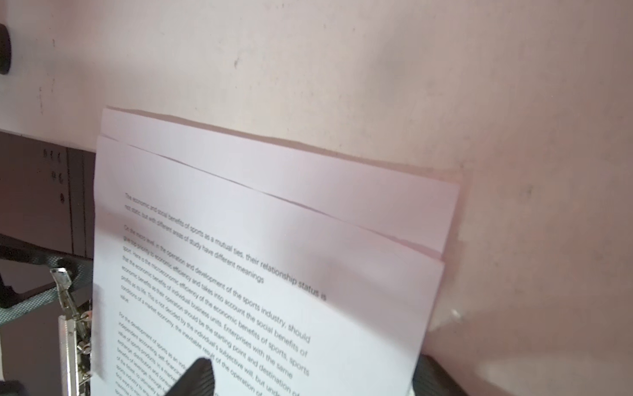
Looking through the camera, the spot at pixel 207,108 is about 13.5 cm away.
Comparing how far the spot at pixel 48,166 and the clip at 71,354 are from the camera, the farther is the spot at pixel 48,166.
Relative to the camera, the spot at pixel 578,159 sits at a depth of 7.3 cm.
The spot at pixel 521,378 is at a depth of 8.1 cm.
Comparing the spot at pixel 340,355 with the spot at pixel 591,355, the nearer to the camera is the spot at pixel 591,355.
The spot at pixel 609,178 lies at roughly 7.0 cm from the camera.
